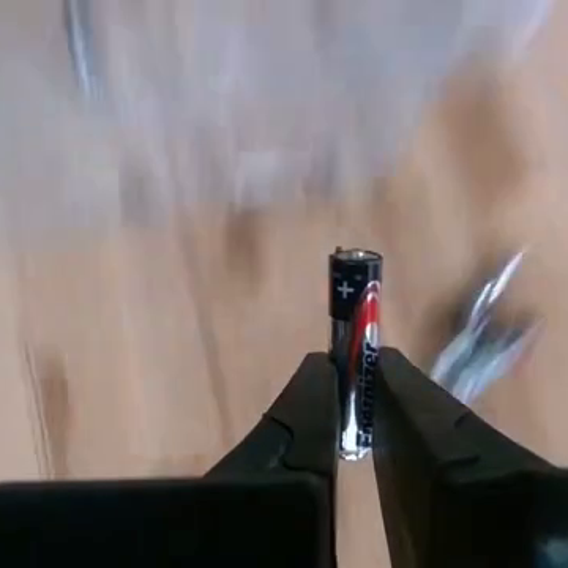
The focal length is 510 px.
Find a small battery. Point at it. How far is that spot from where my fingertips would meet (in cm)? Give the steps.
Where the fingertips would meet: at (354, 372), depth: about 10.9 cm
Small battery: at (355, 265), depth: about 9.4 cm
Ahead = object depth - fingertip depth = 9.4 - 10.9 = -1.5 cm
Right of the fingertips: about -0.1 cm
Down from the fingertips: about -2.2 cm
Distance = sqrt(ahead^2 + right^2 + down^2) = sqrt((-1.5)^2 + (-0.1)^2 + (-2.2)^2) = 2.7 cm
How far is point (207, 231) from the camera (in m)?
0.260
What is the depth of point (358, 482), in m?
0.241
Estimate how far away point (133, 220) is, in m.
0.262
